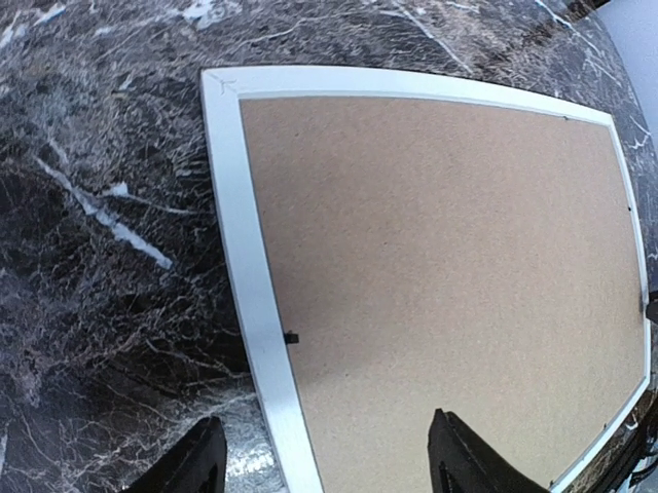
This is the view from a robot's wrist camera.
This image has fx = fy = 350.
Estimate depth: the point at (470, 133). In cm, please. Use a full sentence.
The point at (470, 133) is at a depth of 20.9 cm.
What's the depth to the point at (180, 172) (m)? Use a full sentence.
Relative to the camera, the point at (180, 172) sits at a depth of 0.148 m.
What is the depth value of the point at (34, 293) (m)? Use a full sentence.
In this image, the depth of the point at (34, 293) is roughly 0.118 m.
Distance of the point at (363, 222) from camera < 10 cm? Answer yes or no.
no
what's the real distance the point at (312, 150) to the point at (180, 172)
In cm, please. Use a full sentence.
From the point at (312, 150) to the point at (180, 172) it is 6.2 cm.
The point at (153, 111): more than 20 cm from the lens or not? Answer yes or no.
no
